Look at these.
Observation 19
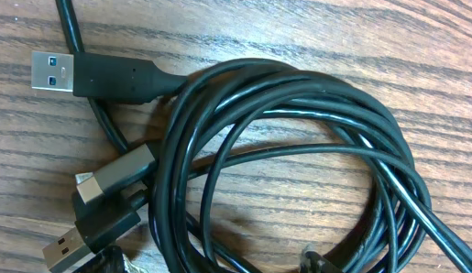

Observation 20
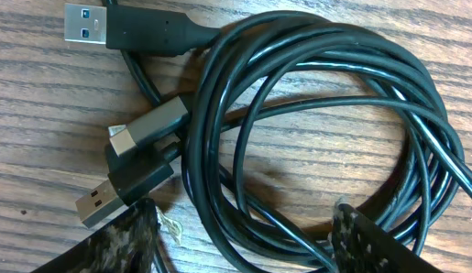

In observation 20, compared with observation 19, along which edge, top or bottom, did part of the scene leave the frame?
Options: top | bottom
top
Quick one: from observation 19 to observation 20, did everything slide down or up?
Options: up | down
up
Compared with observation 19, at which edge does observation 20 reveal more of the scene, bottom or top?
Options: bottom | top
bottom
